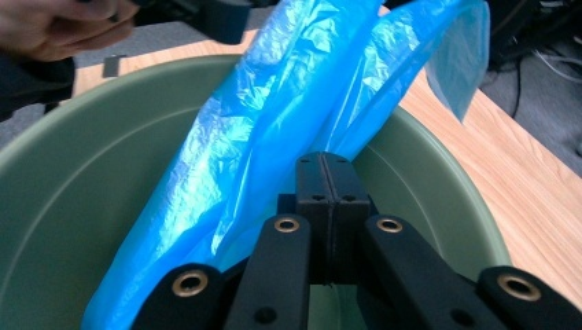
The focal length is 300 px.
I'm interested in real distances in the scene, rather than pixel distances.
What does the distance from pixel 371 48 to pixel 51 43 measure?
0.190 meters

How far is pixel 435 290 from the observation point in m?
0.051

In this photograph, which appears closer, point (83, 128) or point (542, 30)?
point (83, 128)

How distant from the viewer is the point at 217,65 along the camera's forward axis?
17.1 cm

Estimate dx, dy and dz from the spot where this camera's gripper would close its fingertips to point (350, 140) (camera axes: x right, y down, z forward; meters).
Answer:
(0.018, -0.017, 0.020)

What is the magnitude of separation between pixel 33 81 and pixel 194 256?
0.634ft

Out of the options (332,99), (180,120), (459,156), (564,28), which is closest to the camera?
(332,99)

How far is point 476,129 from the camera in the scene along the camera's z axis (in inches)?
16.73

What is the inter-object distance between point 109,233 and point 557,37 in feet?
6.855

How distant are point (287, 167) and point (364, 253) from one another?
0.180 feet

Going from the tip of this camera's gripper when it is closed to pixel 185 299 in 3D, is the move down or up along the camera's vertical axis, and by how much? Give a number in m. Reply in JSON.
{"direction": "down", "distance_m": 0.017}

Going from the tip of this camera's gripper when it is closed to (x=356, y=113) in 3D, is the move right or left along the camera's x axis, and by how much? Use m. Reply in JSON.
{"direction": "right", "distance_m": 0.020}

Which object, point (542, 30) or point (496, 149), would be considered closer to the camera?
point (496, 149)

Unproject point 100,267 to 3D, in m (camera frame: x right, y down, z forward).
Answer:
(-0.118, 0.064, 0.184)

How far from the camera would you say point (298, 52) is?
0.476ft

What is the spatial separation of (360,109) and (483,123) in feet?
1.296

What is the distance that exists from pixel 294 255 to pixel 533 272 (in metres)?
0.375

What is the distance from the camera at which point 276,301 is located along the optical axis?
49 mm

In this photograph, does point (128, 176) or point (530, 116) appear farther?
point (530, 116)

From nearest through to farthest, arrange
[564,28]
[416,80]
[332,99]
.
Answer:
[332,99], [416,80], [564,28]

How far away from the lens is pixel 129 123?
16.7 centimetres

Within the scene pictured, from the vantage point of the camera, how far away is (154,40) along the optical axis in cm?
132.8

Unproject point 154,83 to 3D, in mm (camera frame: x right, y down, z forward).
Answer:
(-74, -44, 162)

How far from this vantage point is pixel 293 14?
15.0cm

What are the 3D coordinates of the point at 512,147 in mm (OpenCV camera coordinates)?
(309, -23, 411)

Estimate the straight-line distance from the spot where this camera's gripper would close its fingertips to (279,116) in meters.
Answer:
0.035

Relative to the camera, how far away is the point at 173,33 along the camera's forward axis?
4.454ft
